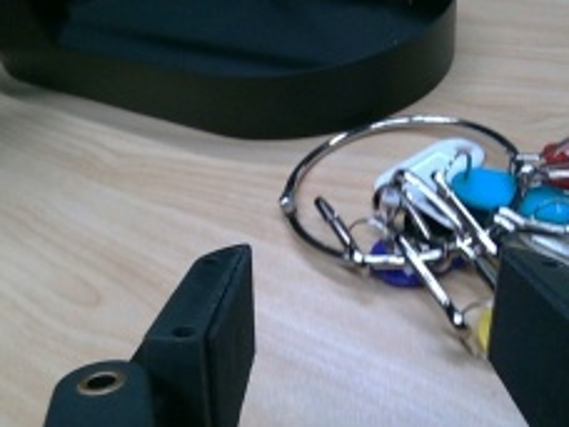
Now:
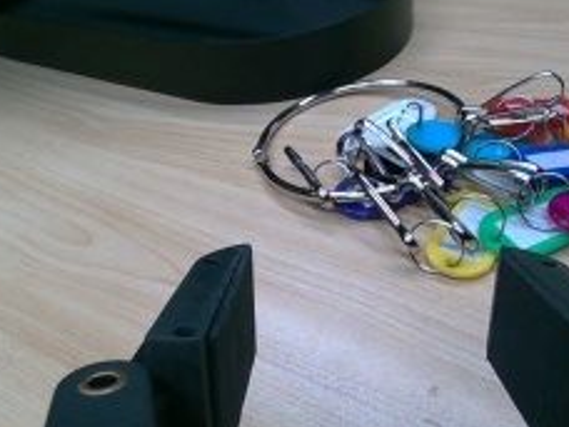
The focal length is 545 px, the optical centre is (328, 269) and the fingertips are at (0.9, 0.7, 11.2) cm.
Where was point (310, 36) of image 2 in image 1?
[345, 68]
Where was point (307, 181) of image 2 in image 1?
[340, 241]
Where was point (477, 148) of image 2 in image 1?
[536, 207]
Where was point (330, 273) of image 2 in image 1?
[367, 355]
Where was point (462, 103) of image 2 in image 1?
[516, 149]
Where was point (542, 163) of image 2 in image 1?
out of view
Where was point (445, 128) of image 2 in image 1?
[496, 179]
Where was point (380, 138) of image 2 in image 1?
[424, 194]
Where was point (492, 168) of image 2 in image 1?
[556, 236]
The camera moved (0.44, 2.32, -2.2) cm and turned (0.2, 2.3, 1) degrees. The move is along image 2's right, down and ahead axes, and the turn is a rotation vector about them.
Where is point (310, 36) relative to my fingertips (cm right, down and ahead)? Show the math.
In image 1: (345, 68)
Lens distortion: small
With the camera's turn undone = (345, 68) rotated by (-0.2, -2.3, -1) degrees = (320, 70)
Disparity in y = 70 - 36 = 34 px
Pixels from centre = 70 - 269 = -199 px
Depth = (focal length × move down - pixels from centre × move ahead) / disparity = (545 × 2.32 - (-199) × (-2.2)) / 34 = (1264.4 - 437.8) / 34 = 826.6 / 34 = 24.3 cm
Right of the camera = (x - centre x) × depth / focal length = (310 - 328) × 24.3 / 545 = -0.8 cm
Down from the camera = (y - centre y) × depth / focal length = (36 - 269) × 24.3 / 545 = -10.4 cm
Offset = (right, down, depth) - fingertips = (-0.8, -10.4, 24.3) - (0.9, 0.7, 11.2) = (-1.7, -11.1, 13.1) cm
Between the fingers? no
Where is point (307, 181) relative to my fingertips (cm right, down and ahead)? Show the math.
In image 1: (340, 241)
Lens distortion: small
With the camera's turn undone = (340, 241) rotated by (-0.2, -2.3, -1) degrees = (318, 243)
Disparity in y = 243 - 181 = 62 px
Pixels from centre = 243 - 269 = -26 px
Depth = (focal length × move down - pixels from centre × move ahead) / disparity = (545 × 2.32 - (-26) × (-2.2)) / 62 = (1264.4 - 57.2) / 62 = 1207.2 / 62 = 19.5 cm
Right of the camera = (x - centre x) × depth / focal length = (307 - 328) × 19.5 / 545 = -0.8 cm
Down from the camera = (y - centre y) × depth / focal length = (181 - 269) × 19.5 / 545 = -3.1 cm
Offset = (right, down, depth) - fingertips = (-0.8, -3.1, 19.5) - (0.9, 0.7, 11.2) = (-1.7, -3.8, 8.3) cm
Between the fingers? no
